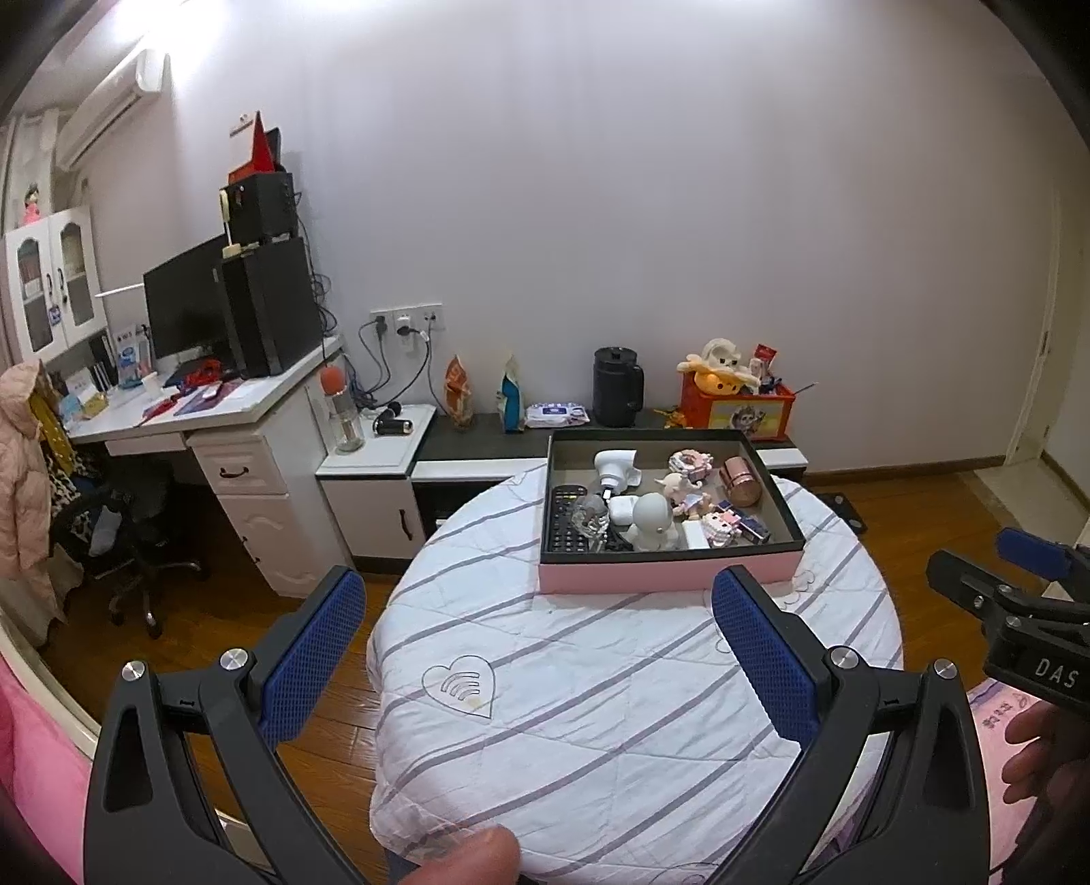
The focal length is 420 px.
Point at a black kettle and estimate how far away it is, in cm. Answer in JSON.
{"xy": [618, 376], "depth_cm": 119.1}
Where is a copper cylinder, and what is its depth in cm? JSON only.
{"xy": [740, 480], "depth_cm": 47.7}
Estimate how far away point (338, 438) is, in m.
1.177
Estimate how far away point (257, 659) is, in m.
0.063
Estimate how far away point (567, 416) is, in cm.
131.6
